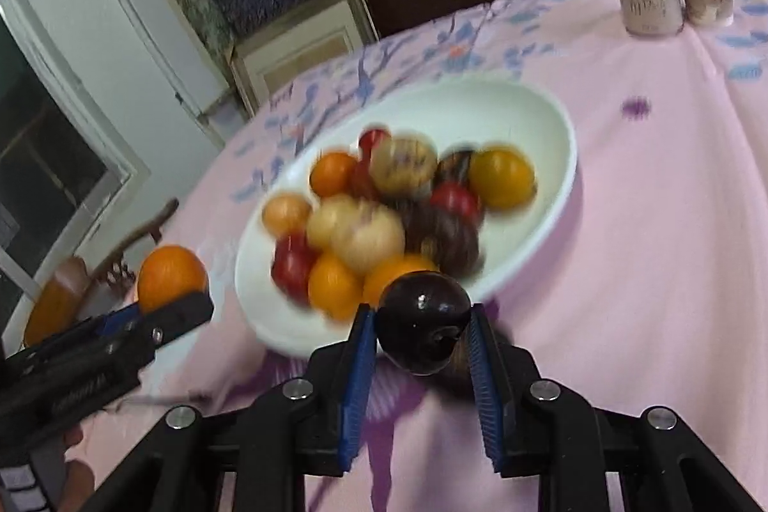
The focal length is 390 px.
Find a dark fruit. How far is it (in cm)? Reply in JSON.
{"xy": [421, 318], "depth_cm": 11.8}
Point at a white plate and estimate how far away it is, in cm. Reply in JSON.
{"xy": [464, 110], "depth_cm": 31.8}
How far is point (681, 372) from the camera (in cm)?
13.2
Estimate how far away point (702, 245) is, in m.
0.165
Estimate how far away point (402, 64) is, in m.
0.499
